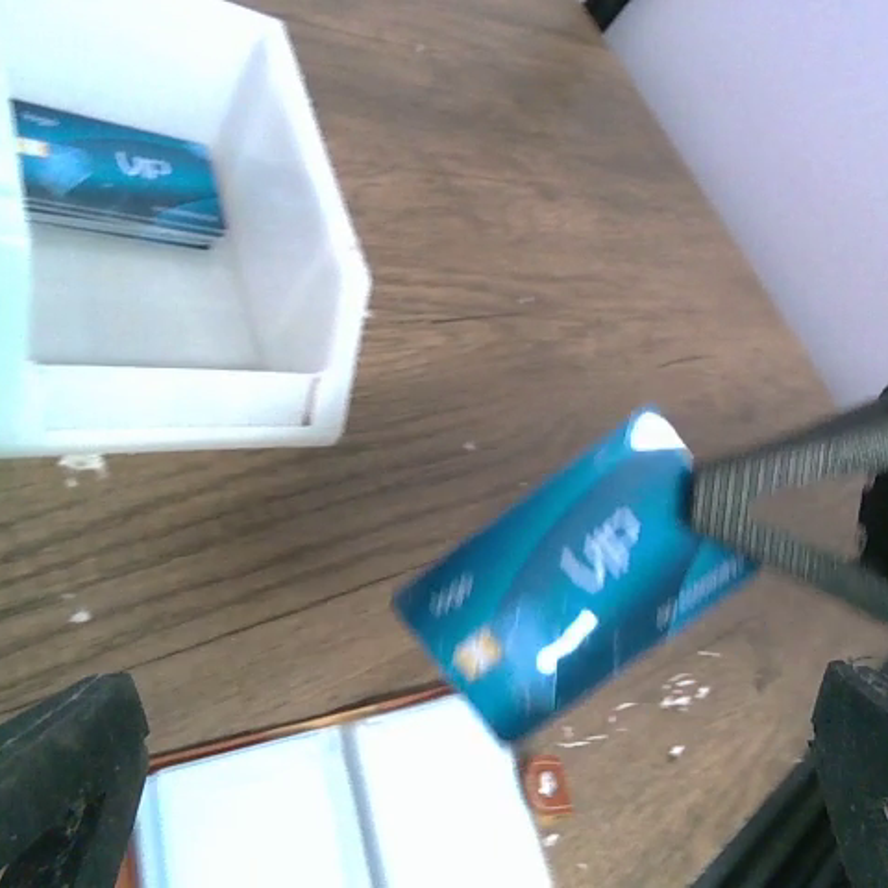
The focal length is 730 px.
Input: Is the blue credit card at pixel (592, 572) on the gripper's right or left side?
Output: right
Input: For the white bin at pixel (124, 346), what's the left/right correction for the gripper (cm)? Just the number. Positive means left.
Output: 13.9
Input: Along the direction of approach, how far does the white bin at pixel (124, 346) lie ahead of the tips (cm)? Just the number.
Output: 20.4
Input: How far does the camera sit from the blue credit card at pixel (592, 572) (cm)? Just the number.
Output: 18.3
